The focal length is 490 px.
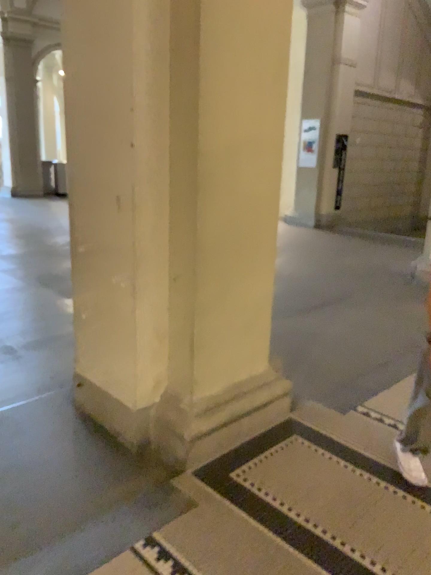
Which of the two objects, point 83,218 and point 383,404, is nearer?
point 83,218

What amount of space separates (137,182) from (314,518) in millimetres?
1503

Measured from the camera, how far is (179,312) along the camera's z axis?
215cm

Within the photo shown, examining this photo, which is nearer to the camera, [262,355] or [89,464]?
[89,464]

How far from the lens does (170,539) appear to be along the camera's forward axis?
5.78ft

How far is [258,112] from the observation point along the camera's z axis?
2129 millimetres

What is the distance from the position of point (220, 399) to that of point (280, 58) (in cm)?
157

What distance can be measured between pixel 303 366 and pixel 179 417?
1.38 m

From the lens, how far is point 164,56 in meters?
1.95

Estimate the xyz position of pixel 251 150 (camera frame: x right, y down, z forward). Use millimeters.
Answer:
(155, -600, 2156)

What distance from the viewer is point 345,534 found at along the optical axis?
5.95 feet

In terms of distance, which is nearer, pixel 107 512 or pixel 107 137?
pixel 107 512

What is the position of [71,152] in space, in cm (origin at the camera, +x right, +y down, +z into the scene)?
(-68, -62, 228)

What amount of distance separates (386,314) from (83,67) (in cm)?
338

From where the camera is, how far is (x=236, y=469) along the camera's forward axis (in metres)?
2.17

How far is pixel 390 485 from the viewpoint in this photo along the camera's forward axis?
208 cm

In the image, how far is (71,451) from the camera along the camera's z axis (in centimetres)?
229

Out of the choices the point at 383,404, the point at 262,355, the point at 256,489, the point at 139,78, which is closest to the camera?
the point at 139,78

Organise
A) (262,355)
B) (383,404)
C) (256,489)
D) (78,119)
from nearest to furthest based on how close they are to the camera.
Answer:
(256,489) < (78,119) < (262,355) < (383,404)

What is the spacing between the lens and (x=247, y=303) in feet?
7.72

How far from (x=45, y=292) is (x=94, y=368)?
2400 mm

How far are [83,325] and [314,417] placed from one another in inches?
51.9

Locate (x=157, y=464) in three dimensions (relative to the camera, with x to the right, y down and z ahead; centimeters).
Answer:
(-27, 81, 220)
